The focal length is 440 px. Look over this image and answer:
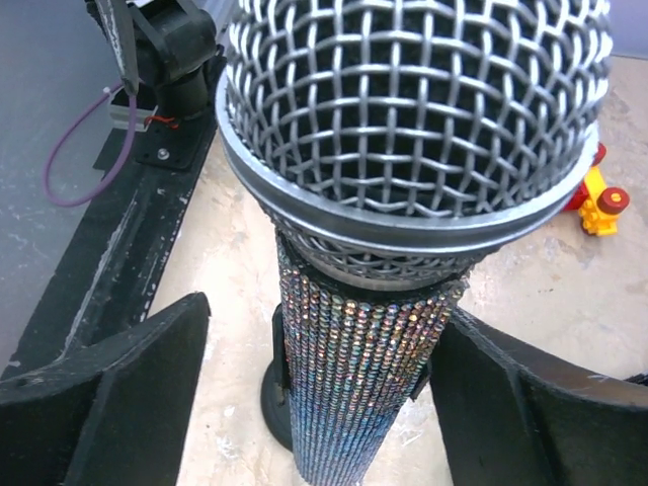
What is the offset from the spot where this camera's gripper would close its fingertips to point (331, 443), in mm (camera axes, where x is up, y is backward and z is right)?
(-43, -6, 7)

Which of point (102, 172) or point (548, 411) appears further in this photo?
point (102, 172)

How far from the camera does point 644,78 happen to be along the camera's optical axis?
0.63 metres

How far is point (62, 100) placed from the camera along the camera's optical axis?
0.58 m

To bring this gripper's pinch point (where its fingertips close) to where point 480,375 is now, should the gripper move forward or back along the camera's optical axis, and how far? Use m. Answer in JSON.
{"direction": "back", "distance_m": 0.050}

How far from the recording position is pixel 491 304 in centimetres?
46.3

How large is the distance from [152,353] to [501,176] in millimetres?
78

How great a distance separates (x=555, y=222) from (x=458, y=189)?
51.8 centimetres

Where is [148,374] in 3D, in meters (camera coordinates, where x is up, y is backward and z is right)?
(-0.028, -0.093, -0.038)

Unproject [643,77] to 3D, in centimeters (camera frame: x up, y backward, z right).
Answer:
(23.7, -63.5, 45.9)

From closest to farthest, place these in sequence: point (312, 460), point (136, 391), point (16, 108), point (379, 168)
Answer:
point (379, 168), point (136, 391), point (312, 460), point (16, 108)

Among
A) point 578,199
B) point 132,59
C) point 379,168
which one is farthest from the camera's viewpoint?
point 578,199

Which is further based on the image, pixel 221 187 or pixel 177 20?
pixel 221 187

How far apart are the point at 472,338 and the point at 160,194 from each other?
47.6 centimetres

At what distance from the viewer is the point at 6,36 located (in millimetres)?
634

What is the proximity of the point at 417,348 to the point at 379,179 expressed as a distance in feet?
0.18

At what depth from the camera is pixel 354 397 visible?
119 mm

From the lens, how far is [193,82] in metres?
0.52

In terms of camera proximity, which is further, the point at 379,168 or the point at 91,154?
the point at 91,154

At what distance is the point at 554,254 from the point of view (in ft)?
1.62

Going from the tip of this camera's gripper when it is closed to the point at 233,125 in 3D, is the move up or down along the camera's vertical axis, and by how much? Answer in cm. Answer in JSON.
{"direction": "up", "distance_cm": 4.7}

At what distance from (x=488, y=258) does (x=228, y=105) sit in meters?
0.46

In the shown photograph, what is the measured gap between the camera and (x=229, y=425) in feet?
1.31

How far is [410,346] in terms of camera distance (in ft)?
0.33

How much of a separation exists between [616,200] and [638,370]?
0.560 ft

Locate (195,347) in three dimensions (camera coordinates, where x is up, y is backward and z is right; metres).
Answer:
(-0.031, -0.130, -0.038)

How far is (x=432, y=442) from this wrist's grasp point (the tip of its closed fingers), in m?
0.31
